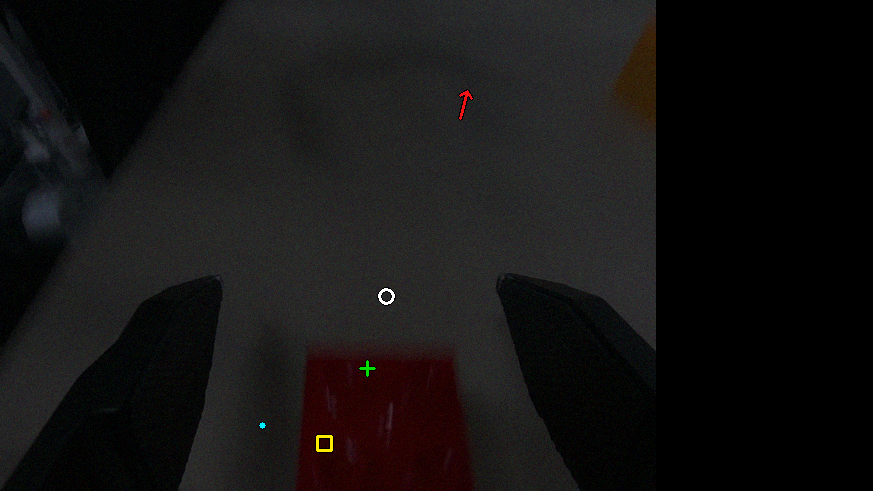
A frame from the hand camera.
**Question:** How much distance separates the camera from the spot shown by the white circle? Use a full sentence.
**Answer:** The picture puts the spot shown by the white circle at a depth of 13.0 cm.

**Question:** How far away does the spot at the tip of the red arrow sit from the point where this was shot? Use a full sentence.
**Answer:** The z-distance from the camera to the spot at the tip of the red arrow is 20.7 cm.

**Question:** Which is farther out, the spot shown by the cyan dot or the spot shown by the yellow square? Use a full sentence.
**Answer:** Between the spot shown by the cyan dot and the spot shown by the yellow square, the object deeper in the scene is the spot shown by the cyan dot.

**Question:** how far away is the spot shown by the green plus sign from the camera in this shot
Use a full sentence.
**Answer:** The distance between the lens and the spot shown by the green plus sign is 9.1 cm.

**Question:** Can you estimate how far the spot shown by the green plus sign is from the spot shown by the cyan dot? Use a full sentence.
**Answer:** The estimated distance from the spot shown by the green plus sign to the spot shown by the cyan dot is 3.6 cm.

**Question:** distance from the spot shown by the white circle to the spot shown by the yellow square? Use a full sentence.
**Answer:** Between the spot shown by the white circle and the spot shown by the yellow square, the distance is 5.7 cm.

